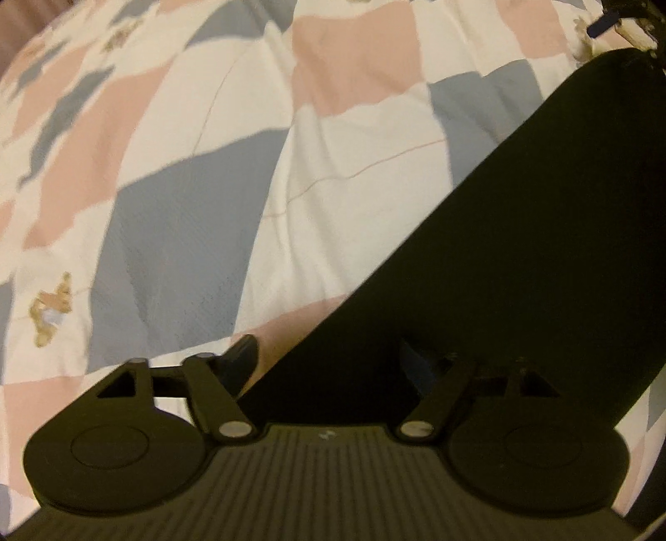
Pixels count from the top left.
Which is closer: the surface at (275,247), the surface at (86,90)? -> The surface at (275,247)
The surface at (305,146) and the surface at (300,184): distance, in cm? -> 2.3 cm
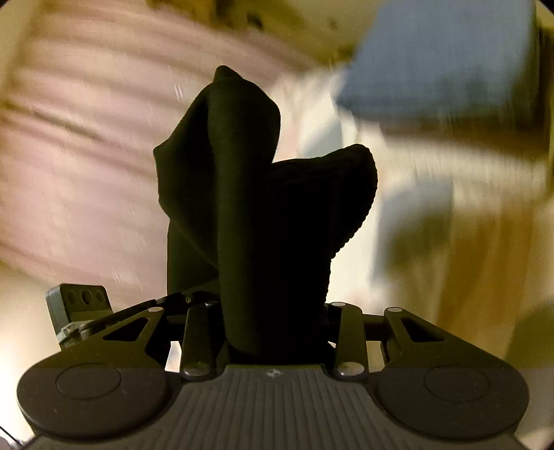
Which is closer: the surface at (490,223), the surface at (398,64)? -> The surface at (398,64)
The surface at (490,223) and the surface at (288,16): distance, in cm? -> 207.7 cm
